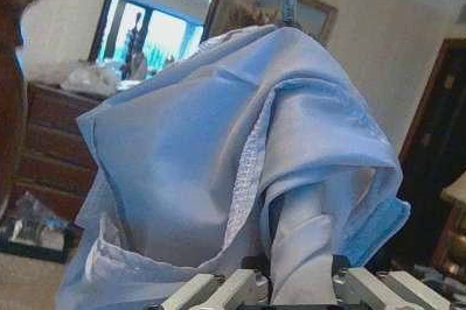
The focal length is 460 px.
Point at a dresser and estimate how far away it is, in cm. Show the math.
Position in the image: (56, 171)
Opposite edges: (49, 207), (67, 93)
Span in pixels = √((67 − 49)² + (207 − 93)²) = 115 px
True span ≈ 70.1 cm
Distance = focal length × true span ÷ span in pixels = 460 × 70.1 ÷ 115 = 280.4 cm
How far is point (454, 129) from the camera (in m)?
3.644
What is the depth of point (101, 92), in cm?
275.3
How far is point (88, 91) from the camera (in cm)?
271.8
